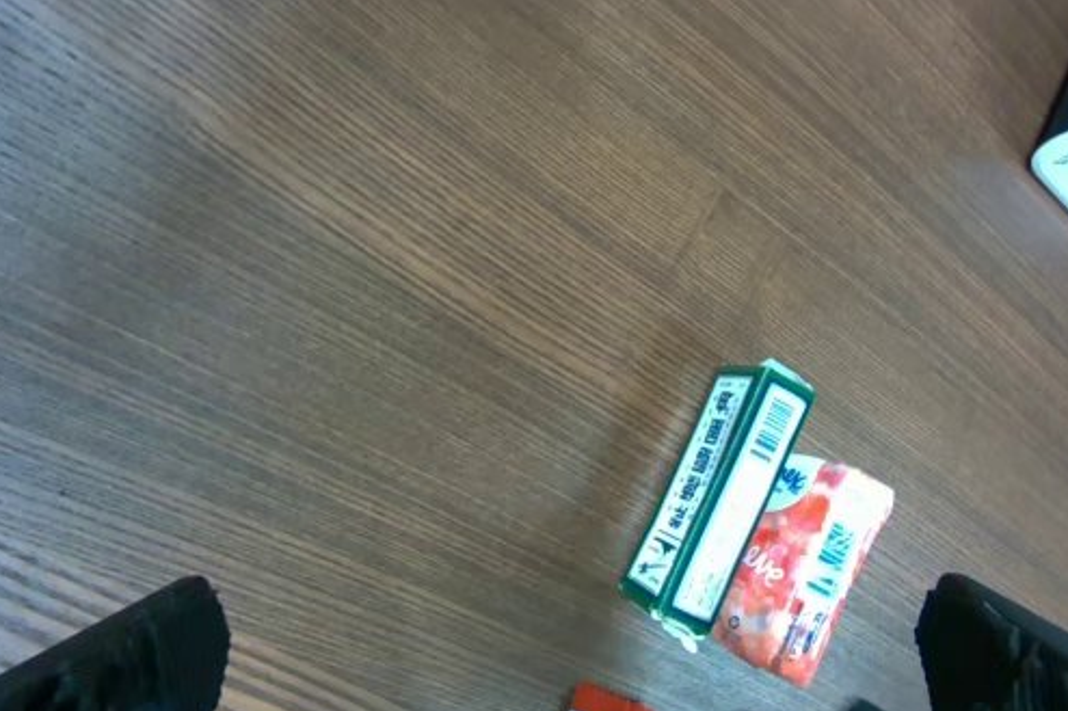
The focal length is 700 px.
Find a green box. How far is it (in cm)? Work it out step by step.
Pixel: (759, 398)
Endpoints: (659, 619), (775, 363)
Apparent span = √((775 - 659)² + (619 - 363)²) = 281 px
Real span ≈ 9.6 cm
Distance = focal length · real span / apparent span = 700 · 9.6 / 281 = 23.9 cm
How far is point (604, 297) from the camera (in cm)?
25.8
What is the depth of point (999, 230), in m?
0.338
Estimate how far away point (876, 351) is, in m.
0.309
